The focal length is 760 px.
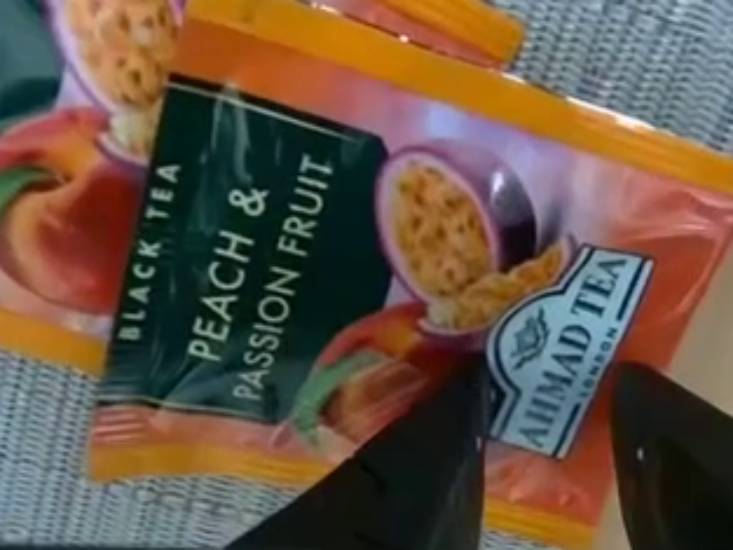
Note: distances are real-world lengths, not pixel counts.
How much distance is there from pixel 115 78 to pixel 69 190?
15 mm

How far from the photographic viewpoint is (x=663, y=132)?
0.099 m

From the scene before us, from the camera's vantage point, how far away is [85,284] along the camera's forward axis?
103 millimetres

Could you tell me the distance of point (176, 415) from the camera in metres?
0.106

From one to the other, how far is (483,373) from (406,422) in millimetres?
23

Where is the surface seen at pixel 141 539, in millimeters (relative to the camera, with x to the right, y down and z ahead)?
(-34, 40, 121)

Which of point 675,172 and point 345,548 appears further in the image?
point 675,172

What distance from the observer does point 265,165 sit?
0.095 m

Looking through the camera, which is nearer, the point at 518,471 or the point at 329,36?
the point at 329,36

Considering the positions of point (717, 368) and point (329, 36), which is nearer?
point (329, 36)

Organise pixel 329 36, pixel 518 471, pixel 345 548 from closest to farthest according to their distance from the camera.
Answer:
1. pixel 345 548
2. pixel 329 36
3. pixel 518 471

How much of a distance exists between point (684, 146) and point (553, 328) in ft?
0.102

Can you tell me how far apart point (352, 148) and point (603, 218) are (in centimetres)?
3.5

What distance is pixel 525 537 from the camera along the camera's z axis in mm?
119

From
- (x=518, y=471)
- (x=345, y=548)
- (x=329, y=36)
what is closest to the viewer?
(x=345, y=548)

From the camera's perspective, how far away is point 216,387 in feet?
0.344

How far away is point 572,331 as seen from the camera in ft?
0.344

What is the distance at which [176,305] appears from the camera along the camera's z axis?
0.100 metres

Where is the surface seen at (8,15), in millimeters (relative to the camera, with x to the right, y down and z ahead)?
(-41, -30, 91)

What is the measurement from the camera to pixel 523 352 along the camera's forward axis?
0.347 feet

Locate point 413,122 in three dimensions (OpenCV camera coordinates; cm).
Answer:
(0.6, -1.9, 9.5)

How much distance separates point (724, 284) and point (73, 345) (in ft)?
0.309

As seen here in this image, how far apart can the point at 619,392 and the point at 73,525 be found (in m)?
0.083
